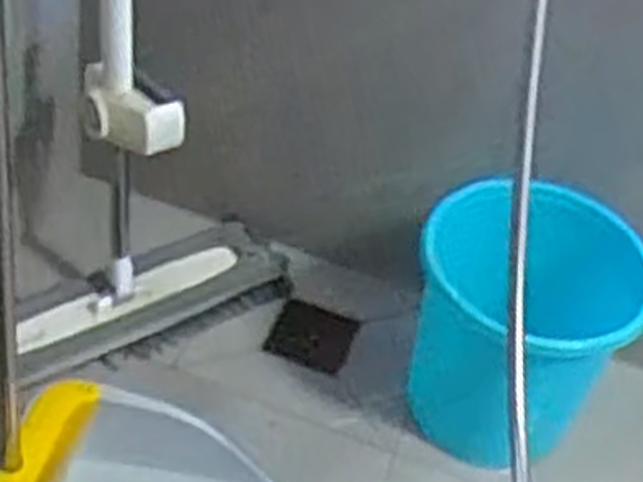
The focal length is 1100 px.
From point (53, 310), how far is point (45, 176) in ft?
0.61

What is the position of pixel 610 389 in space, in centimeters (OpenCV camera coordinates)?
(31.9, 16.3, 124.7)

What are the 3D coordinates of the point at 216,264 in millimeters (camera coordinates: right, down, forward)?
(-127, 28, 1326)

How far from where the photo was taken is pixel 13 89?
1.20 meters

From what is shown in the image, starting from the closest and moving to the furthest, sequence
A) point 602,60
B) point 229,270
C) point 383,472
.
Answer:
point 602,60 → point 383,472 → point 229,270

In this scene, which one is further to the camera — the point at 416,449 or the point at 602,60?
the point at 416,449

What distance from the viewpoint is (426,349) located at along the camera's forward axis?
1.23 meters

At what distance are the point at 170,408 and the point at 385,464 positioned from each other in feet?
0.83

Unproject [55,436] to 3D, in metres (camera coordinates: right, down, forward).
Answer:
(-0.255, 0.187, 1.052)

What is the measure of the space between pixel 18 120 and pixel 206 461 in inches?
17.47

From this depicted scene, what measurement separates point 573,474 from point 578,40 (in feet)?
1.53

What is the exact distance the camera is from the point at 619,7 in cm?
104.9

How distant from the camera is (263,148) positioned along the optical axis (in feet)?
4.24

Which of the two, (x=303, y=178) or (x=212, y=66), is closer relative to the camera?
(x=212, y=66)

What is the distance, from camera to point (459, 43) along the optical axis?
128.6 centimetres

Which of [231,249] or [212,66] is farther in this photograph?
[231,249]

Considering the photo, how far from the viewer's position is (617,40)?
42.13 inches

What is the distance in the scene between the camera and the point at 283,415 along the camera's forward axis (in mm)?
1226

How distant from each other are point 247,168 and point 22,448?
1.435ft

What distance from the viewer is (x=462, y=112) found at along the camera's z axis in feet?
4.54

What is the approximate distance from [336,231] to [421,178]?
129mm

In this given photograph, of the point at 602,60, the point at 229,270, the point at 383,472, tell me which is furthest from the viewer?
the point at 229,270

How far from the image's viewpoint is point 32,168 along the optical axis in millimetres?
1300
